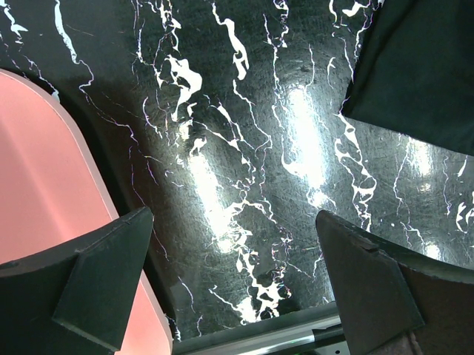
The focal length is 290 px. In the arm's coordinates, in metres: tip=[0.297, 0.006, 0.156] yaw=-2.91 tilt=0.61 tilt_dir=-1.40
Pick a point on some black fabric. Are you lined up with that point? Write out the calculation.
Black fabric: at (412, 89)
Spot straight below the gripper: (229, 161)
Gap right in the image ~ 0.169 m
Gap up in the image ~ 0.073 m
Image right, in the arm's axes = (cos(yaw), sin(yaw)) = (cos(-2.91), sin(-2.91)) = (-0.973, -0.230)
Image up, in the arm's axes = (-sin(yaw), cos(yaw)) = (0.230, -0.973)
Move = gap right * image right + gap up * image up = 0.169 * (-0.973, -0.230) + 0.073 * (0.230, -0.973) = (-0.148, -0.110) m
New position = tip + move = (0.297, 0.006) + (-0.148, -0.110) = (0.149, -0.104) m
Length of the move = sqrt((-0.148)**2 + (-0.110)**2) = 0.184 m
Lined up (within 0.02 m)? 0.184 >= 0.02, so no
